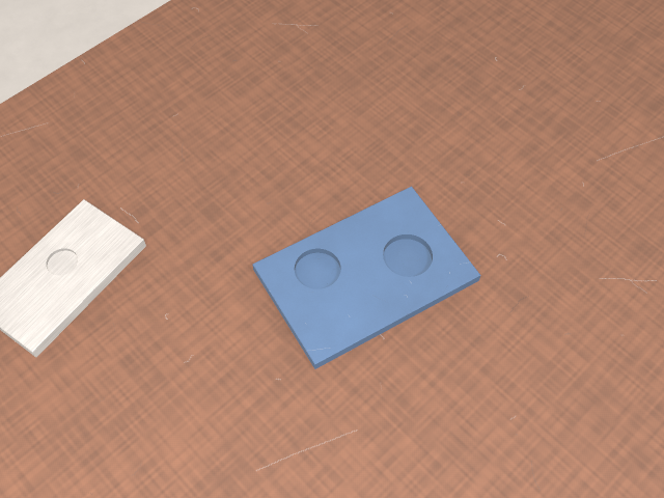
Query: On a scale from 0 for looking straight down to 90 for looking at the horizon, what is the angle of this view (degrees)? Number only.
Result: 31
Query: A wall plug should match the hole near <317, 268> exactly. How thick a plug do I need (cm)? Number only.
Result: 3
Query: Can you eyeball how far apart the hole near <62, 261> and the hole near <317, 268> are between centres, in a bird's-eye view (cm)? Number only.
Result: 18
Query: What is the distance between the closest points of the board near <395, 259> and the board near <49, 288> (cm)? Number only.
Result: 8
